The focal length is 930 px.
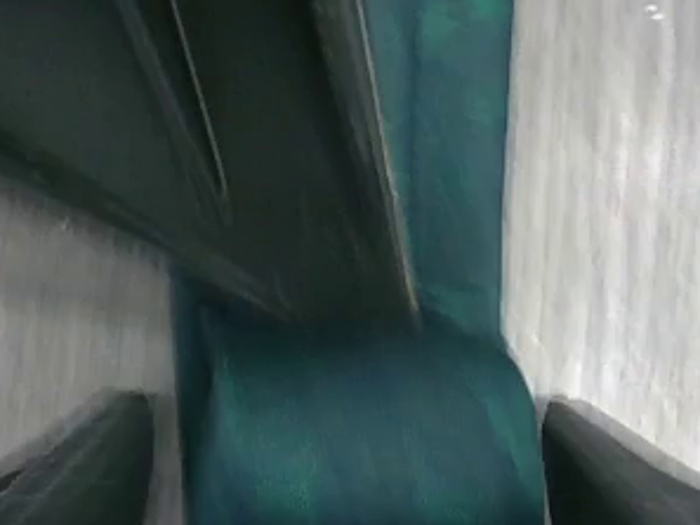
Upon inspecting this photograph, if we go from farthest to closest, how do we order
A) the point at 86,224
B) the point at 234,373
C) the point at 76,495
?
the point at 86,224
the point at 234,373
the point at 76,495

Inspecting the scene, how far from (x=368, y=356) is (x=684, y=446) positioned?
6.4cm

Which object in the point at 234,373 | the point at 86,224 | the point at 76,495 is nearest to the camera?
the point at 76,495

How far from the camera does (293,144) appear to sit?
0.116 metres

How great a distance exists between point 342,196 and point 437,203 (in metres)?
0.042

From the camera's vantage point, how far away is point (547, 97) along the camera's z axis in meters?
0.168

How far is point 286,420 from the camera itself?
0.128 metres

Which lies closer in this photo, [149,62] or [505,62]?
[149,62]

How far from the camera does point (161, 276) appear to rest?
157 mm

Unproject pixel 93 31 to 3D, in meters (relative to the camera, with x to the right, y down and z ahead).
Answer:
(-0.029, -0.026, 0.108)

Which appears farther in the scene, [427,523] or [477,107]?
[477,107]

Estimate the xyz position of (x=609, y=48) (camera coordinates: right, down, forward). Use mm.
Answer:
(47, -39, 170)

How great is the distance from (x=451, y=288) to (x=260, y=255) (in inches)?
1.68

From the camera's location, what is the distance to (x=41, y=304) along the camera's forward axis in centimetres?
15.5

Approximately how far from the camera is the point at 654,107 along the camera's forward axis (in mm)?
169

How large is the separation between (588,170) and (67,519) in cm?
10.7

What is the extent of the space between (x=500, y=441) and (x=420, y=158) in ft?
0.179

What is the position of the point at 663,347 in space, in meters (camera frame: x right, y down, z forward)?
(0.055, 0.015, 0.162)

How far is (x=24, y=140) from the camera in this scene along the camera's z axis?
11.7 centimetres

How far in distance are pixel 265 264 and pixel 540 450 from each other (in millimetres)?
51

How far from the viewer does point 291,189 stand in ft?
0.395

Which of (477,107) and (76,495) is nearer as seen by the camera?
(76,495)

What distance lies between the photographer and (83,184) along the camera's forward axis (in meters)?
0.121
